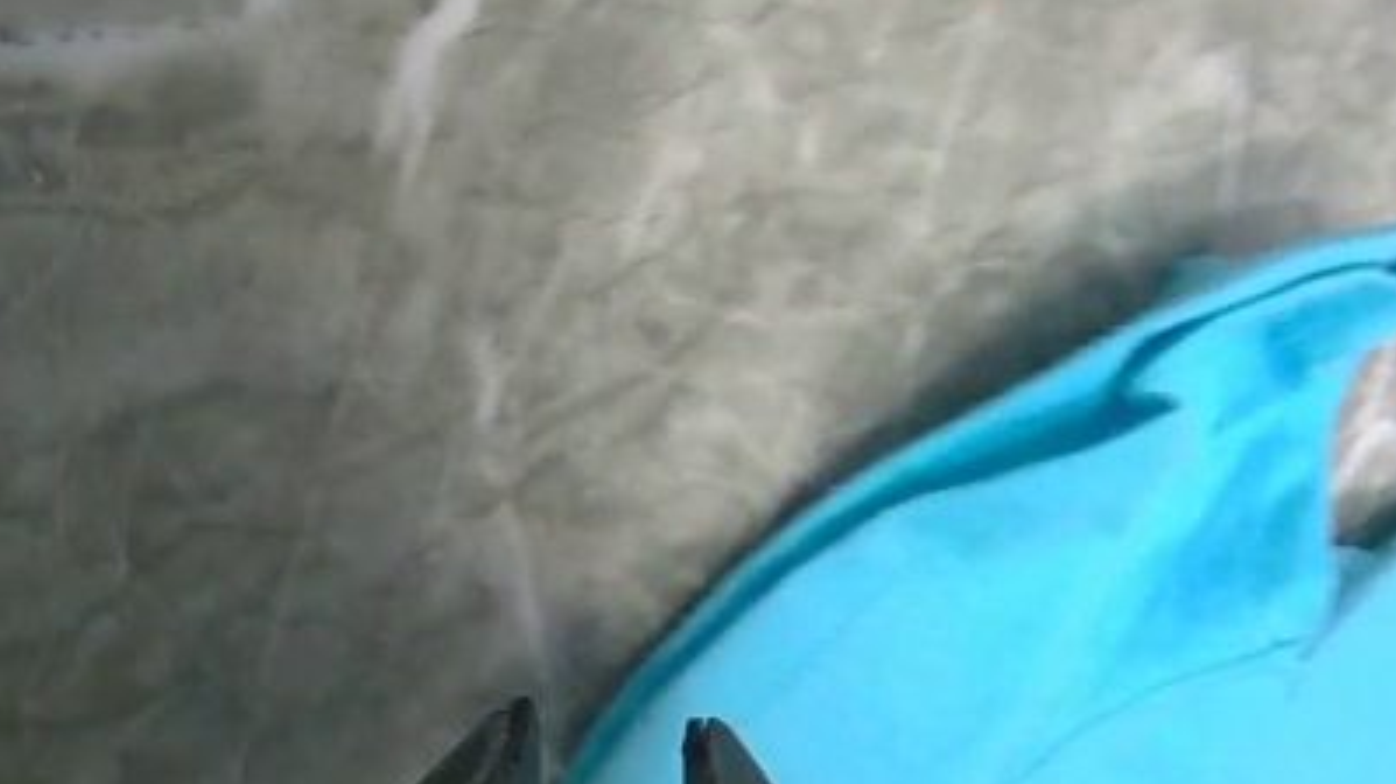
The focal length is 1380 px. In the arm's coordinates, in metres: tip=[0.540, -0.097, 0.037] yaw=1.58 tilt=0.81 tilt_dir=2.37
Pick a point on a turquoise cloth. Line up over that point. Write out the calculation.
Turquoise cloth: at (1163, 747)
Going straight down, the gripper lands at: (517, 684)
Gap right in the image ≈ 0.130 m
Gap up in the image ≈ -0.043 m
Image right, in the arm's axes = (cos(yaw), sin(yaw)) = (cos(1.58), sin(1.58)) = (-0.009, 1.000)
Image up, in the arm's axes = (-sin(yaw), cos(yaw)) = (-1.000, -0.009)
Move = gap right × image right + gap up × image up = 0.130 × (-0.009, 1.000) + (-0.043) × (-1.000, -0.009) = (0.042, 0.130) m
Goal = tip + move = (0.540, -0.097) + (0.042, 0.130) = (0.582, 0.033) m
Distance to move = √(0.042² + 0.130²) = 0.137 m
Lined up already (within 0.02 m)? 0.137 ≥ 0.02, so no
